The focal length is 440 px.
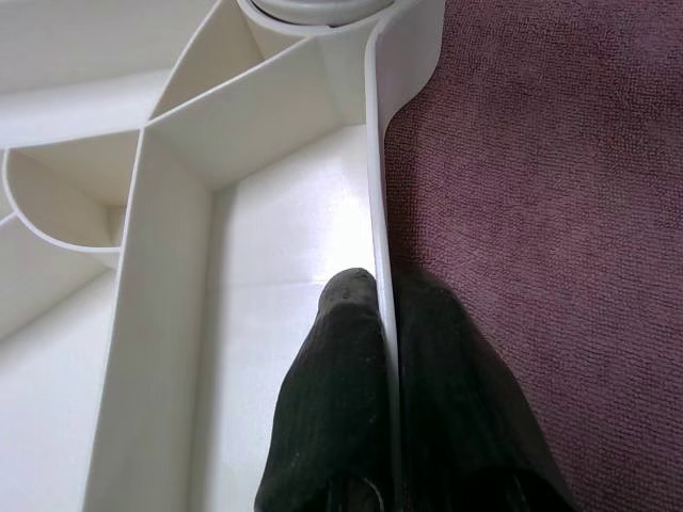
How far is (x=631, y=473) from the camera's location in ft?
0.280

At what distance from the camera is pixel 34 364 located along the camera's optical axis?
5.97 inches

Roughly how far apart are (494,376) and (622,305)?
2.22 inches

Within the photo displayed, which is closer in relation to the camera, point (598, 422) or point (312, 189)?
point (598, 422)

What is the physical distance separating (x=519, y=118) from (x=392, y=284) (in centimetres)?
7.5

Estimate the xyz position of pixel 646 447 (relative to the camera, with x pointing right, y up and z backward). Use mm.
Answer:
(60, -38, -86)

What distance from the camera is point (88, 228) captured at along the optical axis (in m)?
0.144

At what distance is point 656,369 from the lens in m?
0.091

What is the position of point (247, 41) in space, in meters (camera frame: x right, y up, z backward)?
(-0.031, 0.069, -0.137)

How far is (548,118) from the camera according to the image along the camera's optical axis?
120 millimetres

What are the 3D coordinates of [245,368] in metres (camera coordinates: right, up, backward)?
(-0.028, -0.032, -0.124)

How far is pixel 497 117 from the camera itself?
4.90 inches

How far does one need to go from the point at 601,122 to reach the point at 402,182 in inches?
2.18

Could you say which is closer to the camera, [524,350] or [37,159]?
[524,350]

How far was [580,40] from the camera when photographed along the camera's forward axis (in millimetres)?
127

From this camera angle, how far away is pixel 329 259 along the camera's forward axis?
12.7cm

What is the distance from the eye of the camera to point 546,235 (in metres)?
0.108

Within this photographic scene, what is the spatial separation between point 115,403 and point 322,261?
0.063 metres

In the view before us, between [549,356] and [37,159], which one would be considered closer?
[549,356]

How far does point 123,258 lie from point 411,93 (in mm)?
89

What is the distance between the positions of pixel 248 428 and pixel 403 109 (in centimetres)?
10.5
